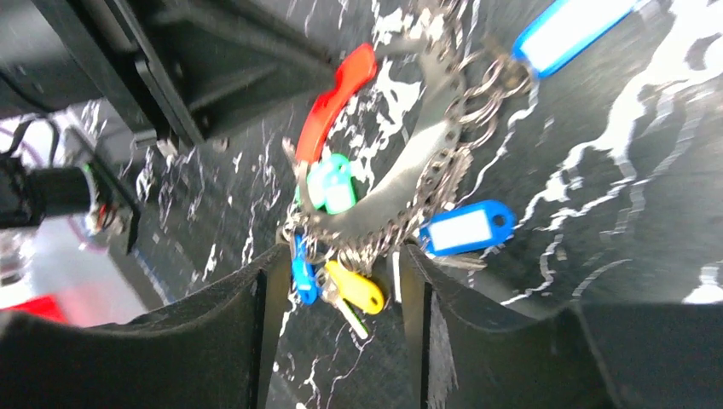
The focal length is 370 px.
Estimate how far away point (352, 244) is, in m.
0.23
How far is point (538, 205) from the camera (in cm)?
16.6
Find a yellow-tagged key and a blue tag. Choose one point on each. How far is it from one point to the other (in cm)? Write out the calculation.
Yellow-tagged key: at (360, 291), depth ~ 22.8 cm
Blue tag: at (473, 227), depth ~ 18.1 cm
Difference across the image ~ 7.0 cm
Depth difference = 22.8 - 18.1 = 4.7 cm
Distance = sqrt(difference across the image**2 + depth difference**2) = sqrt(7.0**2 + 4.7**2) = 8.4 cm
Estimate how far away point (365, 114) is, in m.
0.21
